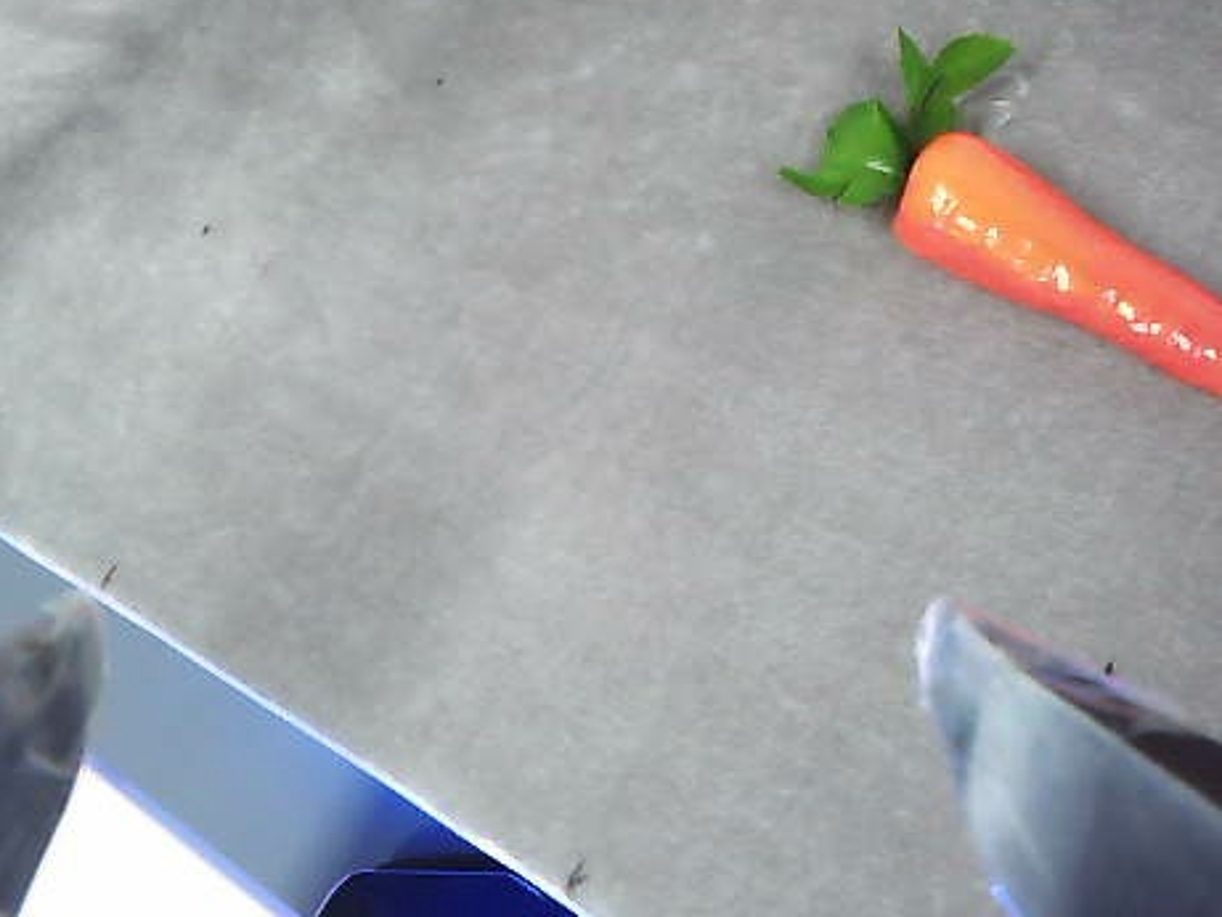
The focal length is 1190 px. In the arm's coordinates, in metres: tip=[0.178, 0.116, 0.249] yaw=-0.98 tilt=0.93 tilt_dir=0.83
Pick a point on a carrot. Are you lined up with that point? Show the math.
Carrot: at (982, 215)
Spot straight below the gripper: (770, 913)
Offset right in the picture ≈ 0.088 m
Offset up in the picture ≈ 0.192 m
Picture right, in the arm's axes = (cos(yaw), sin(yaw)) = (cos(-0.98), sin(-0.98)) = (0.557, -0.830)
Picture up, in the arm's axes = (-sin(yaw), cos(yaw)) = (0.830, 0.557)
Move = offset right × picture right + offset up × picture up = 0.088 × (0.557, -0.830) + 0.192 × (0.830, 0.557) = (0.208, 0.034) m
New position = tip + move = (0.178, 0.116) + (0.208, 0.034) = (0.386, 0.150) m
Length of the move = √(0.208² + 0.034²) = 0.211 m
Lined up (within 0.02 m)? 0.211 ≥ 0.02, so no
